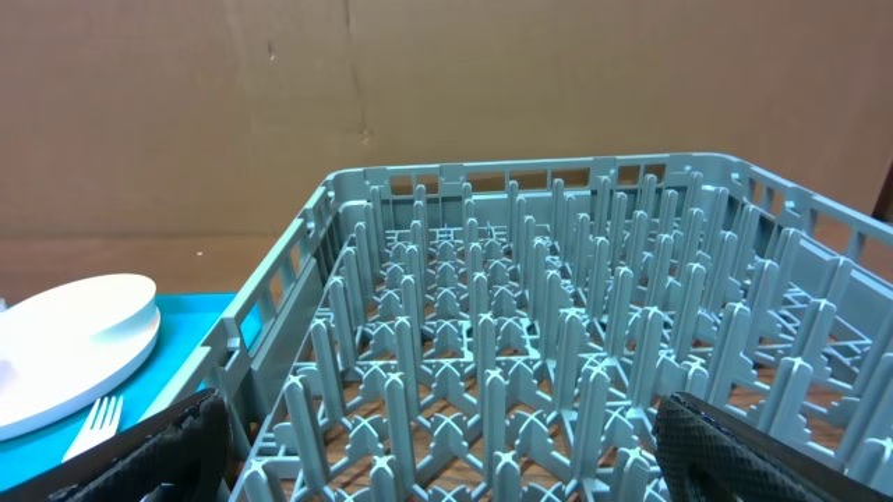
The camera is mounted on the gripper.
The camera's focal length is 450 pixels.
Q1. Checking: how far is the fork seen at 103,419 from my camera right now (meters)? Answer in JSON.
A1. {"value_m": 0.329}

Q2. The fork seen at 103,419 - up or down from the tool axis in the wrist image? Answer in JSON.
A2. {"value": "down"}

